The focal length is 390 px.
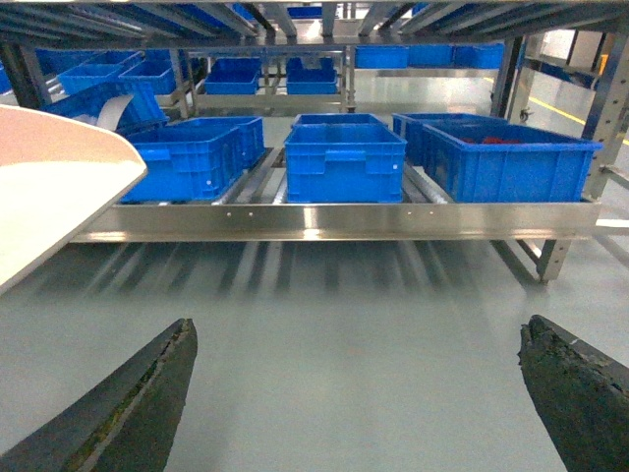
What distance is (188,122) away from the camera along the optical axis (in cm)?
162.3

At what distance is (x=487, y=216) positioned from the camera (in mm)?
998

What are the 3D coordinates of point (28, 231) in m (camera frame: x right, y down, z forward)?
(-0.205, -0.011, 0.274)

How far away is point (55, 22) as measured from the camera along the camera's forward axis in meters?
0.983

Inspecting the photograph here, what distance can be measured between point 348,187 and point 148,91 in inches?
44.23

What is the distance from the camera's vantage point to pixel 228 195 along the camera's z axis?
1.174 meters

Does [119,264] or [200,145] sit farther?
[119,264]

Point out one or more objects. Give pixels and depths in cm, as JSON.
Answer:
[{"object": "rack leg", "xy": [550, 258], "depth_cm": 120.6}]

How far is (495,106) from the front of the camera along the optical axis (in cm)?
154.3

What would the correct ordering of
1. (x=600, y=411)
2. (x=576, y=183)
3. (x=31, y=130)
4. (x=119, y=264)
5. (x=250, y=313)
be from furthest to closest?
(x=119, y=264) → (x=250, y=313) → (x=576, y=183) → (x=31, y=130) → (x=600, y=411)

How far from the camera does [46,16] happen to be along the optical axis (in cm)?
90.9

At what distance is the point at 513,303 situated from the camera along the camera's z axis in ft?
3.937

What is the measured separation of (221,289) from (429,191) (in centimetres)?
72.8

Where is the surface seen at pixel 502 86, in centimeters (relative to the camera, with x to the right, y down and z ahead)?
(69.2, -61.9, 149.2)

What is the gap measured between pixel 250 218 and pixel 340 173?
26.1cm

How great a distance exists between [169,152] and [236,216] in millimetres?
253

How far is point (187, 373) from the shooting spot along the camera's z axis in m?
0.097

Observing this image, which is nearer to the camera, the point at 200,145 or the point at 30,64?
the point at 200,145
